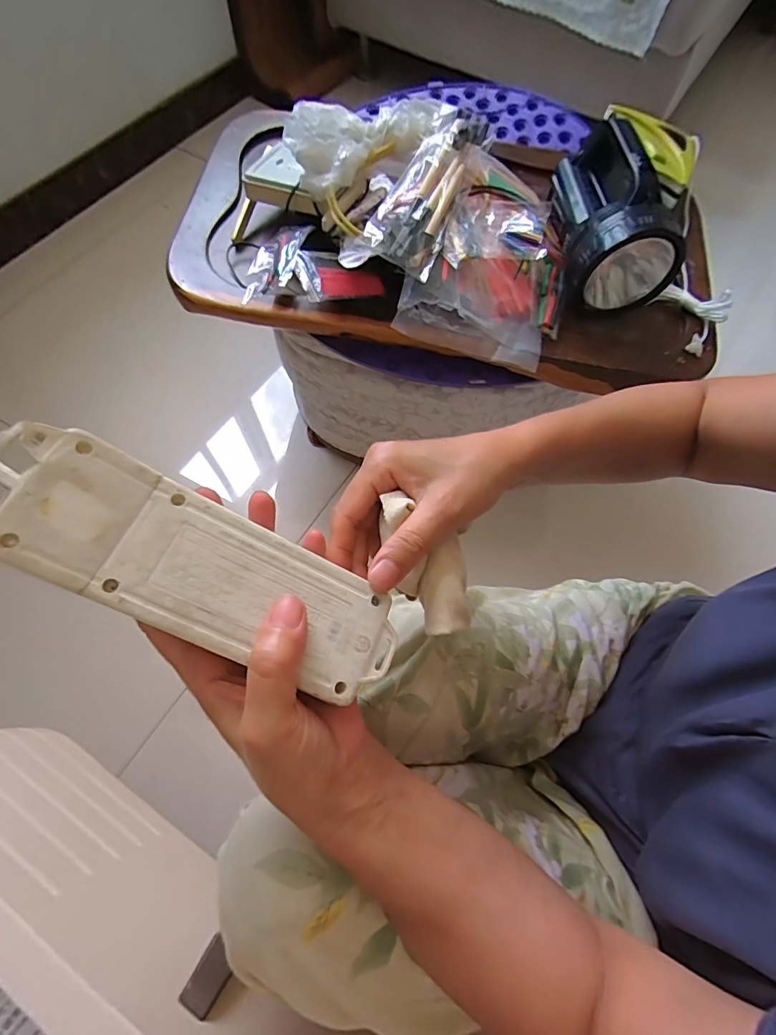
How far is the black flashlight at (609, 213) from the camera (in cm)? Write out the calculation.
Edges: (605, 118), (631, 308)
Physical span ≈ 22.1 cm
Span in the image = sqrt((631 - 605)^2 + (308 - 118)^2) = 192 px
Focal length ≈ 450 px
Distance = focal length * physical span / span in the image = 450 * 22.1 / 192 = 51.8 cm
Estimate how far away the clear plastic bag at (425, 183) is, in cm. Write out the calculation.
Edges: (479, 117), (389, 261)
Physical span ≈ 18.4 cm
Span in the image = sqrt((479 - 389)^2 + (261 - 117)^2) = 170 px
Distance = focal length * physical span / span in the image = 450 * 18.4 / 170 = 48.7 cm
